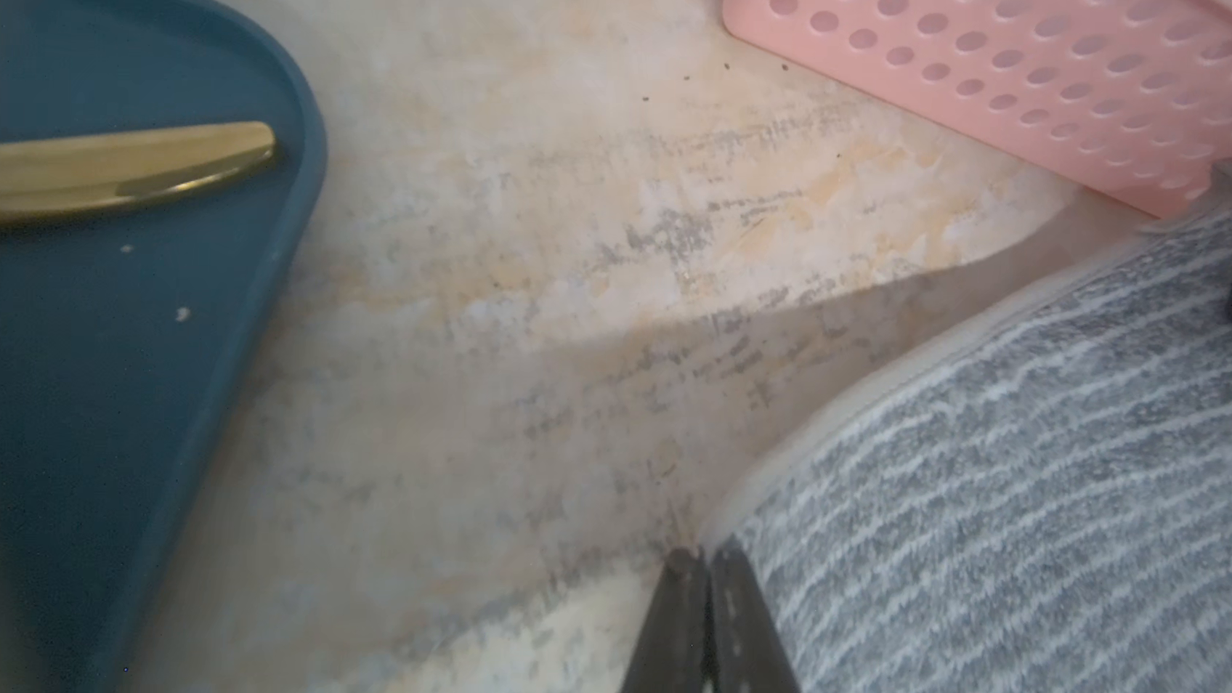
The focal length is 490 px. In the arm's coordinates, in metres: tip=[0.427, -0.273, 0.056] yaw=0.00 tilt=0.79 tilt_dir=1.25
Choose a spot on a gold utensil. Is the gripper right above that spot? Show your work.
Gold utensil: at (111, 171)
Spot straight below the gripper: (688, 554)
Offset right in the image ≈ -0.120 m
Offset up in the image ≈ 0.072 m
Image right, in the arm's axes = (cos(yaw), sin(yaw)) = (cos(0.00), sin(0.00)) = (1.000, 0.000)
Image up, in the arm's axes = (-sin(yaw), cos(yaw)) = (0.000, 1.000)
Move = offset right × image right + offset up × image up = -0.120 × (1.000, 0.000) + 0.072 × (0.000, 1.000) = (-0.120, 0.072) m
Target = tip + move = (0.427, -0.273) + (-0.120, 0.072) = (0.307, -0.201) m
Length of the move = √((-0.120)² + 0.072²) = 0.140 m
Lined up (within 0.02 m)? 0.140 ≥ 0.02, so no
